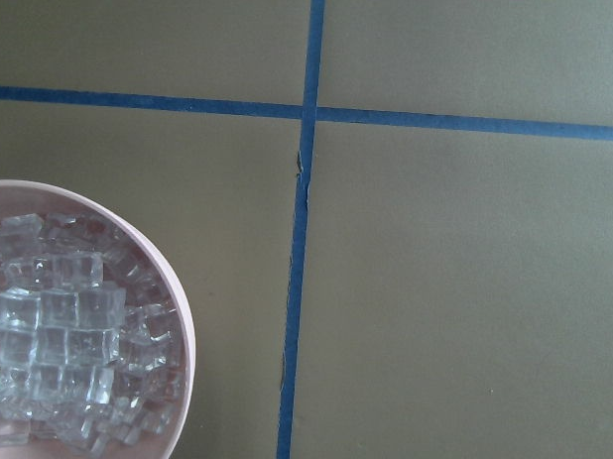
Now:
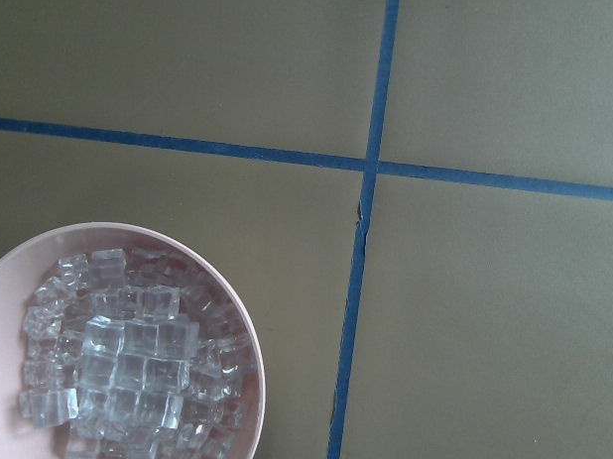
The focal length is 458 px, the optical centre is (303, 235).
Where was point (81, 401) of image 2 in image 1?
[2, 380]
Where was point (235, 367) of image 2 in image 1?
[167, 333]
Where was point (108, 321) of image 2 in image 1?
[26, 293]
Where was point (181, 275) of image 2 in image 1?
[102, 238]
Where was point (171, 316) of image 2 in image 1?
[95, 284]
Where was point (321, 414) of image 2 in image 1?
[271, 379]
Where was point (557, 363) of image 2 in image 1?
[512, 310]
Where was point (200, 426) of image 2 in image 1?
[136, 399]
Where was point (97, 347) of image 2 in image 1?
[15, 321]
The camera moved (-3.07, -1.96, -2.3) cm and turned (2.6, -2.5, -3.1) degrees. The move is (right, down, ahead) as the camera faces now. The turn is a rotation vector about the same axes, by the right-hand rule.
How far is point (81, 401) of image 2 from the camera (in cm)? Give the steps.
Same point in image 1: (2, 380)
Lens distortion: small
With the camera's turn undone = (2, 380) rotated by (-2.6, 2.5, 3.1) degrees = (18, 383)
Parallax in x = 18 − 81 = -63 px
Pixels from centre = 18 − 303 = -285 px
Depth = (focal length × move right − pixels from centre × move ahead) ÷ parallax = (458 × (-3.07) − (-285) × (-2.3)) ÷ (-63) = (-1406.06 − 655.5) ÷ (-63) = -2061.56 ÷ (-63) = 32.7 cm
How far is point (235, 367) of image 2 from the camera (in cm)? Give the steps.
Same point in image 1: (167, 333)
Lens distortion: small
With the camera's turn undone = (167, 333) rotated by (-2.6, 2.5, 3.1) degrees = (182, 347)
Parallax in x = 182 − 235 = -53 px
Pixels from centre = 182 − 303 = -121 px
Depth = (focal length × move right − pixels from centre × move ahead) ÷ parallax = (458 × (-3.07) − (-121) × (-2.3)) ÷ (-53) = (-1406.06 − 278.3) ÷ (-53) = -1684.36 ÷ (-53) = 31.8 cm
